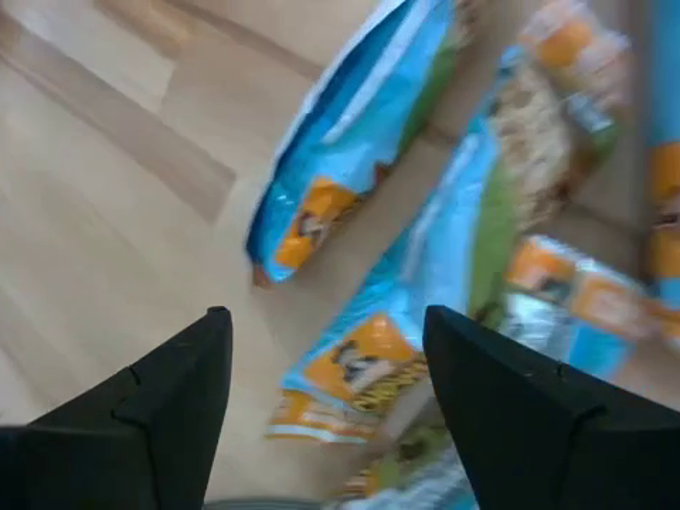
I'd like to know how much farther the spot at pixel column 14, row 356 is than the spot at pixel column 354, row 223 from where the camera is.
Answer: About 3.3 inches further away.
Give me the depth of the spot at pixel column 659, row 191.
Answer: Looks like 4.5 inches.
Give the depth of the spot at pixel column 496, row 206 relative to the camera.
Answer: I'd say 4.6 inches.
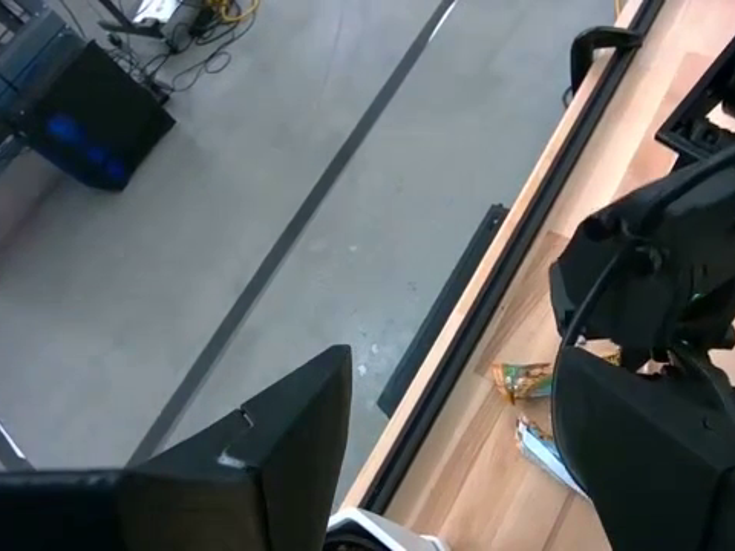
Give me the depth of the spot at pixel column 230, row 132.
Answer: Looks like 91.1 inches.
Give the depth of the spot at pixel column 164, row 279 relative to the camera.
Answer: I'd say 80.3 inches.
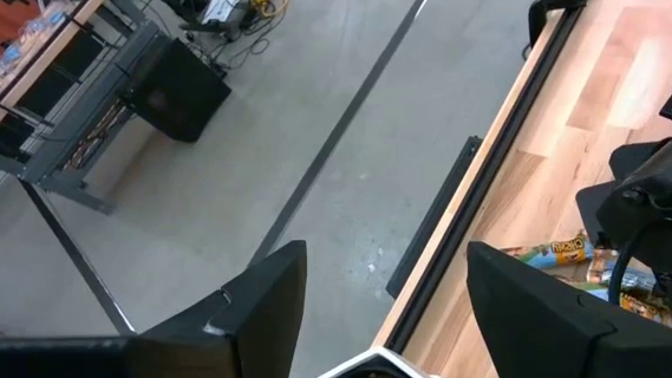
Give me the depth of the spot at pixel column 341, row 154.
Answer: Looks like 73.6 inches.
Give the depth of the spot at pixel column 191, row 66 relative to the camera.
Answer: I'd say 94.4 inches.
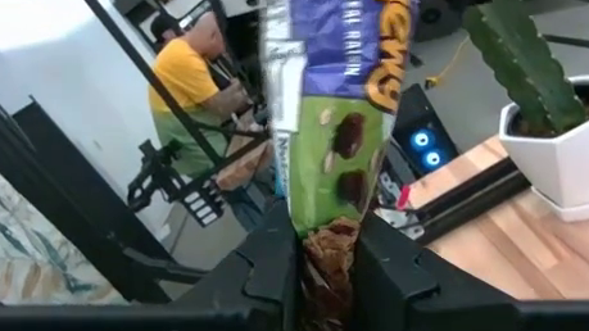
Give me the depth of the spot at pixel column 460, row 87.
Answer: Looks like 125.3 inches.
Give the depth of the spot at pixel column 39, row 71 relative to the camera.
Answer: I'd say 127.8 inches.
